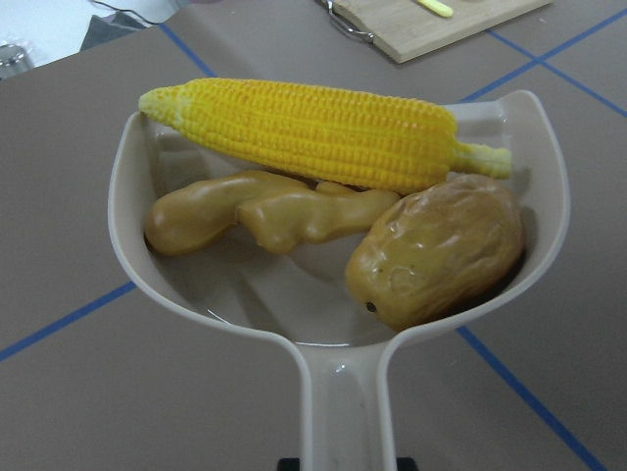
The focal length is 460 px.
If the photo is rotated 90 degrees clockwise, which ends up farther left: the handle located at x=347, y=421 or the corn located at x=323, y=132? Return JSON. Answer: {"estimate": "the handle"}
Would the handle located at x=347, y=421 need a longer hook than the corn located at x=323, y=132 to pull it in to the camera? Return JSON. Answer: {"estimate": "no"}
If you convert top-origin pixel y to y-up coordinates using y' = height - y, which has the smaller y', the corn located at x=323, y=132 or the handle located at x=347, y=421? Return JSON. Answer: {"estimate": "the handle"}
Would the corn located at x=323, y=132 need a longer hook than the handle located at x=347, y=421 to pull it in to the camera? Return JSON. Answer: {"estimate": "yes"}
